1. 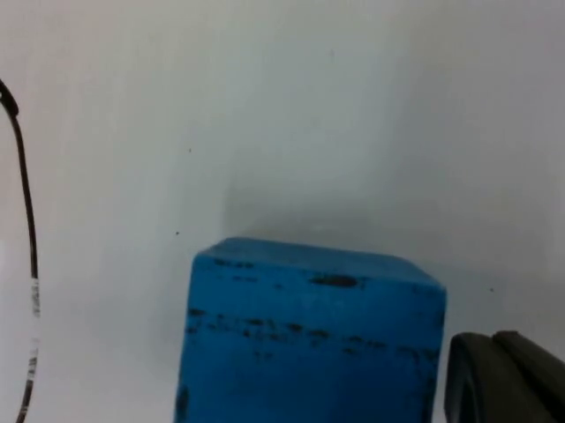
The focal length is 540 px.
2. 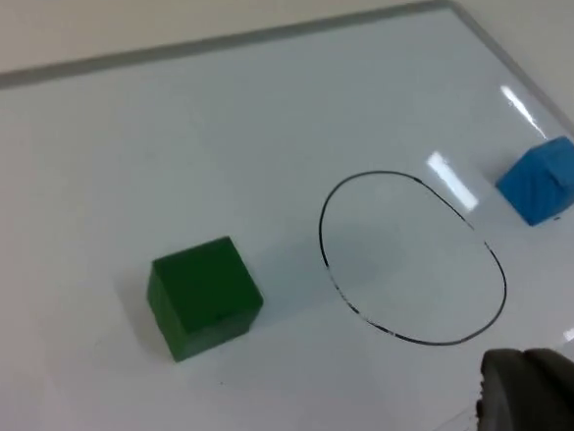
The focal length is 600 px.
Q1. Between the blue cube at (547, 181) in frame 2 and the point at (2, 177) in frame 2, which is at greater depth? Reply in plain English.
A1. It's the blue cube at (547, 181) in frame 2.

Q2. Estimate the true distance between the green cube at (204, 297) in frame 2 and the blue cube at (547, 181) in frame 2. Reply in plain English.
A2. I'd say 306 millimetres.

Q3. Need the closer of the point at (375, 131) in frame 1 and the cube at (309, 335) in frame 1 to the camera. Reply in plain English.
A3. The cube at (309, 335) in frame 1 is nearer.

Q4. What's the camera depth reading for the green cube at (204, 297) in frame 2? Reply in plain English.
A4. Looks like 331 millimetres.

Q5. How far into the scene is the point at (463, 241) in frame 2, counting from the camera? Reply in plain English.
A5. Close to 479 millimetres.

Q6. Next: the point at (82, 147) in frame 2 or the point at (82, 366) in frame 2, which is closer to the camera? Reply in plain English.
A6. The point at (82, 366) in frame 2 is closest.

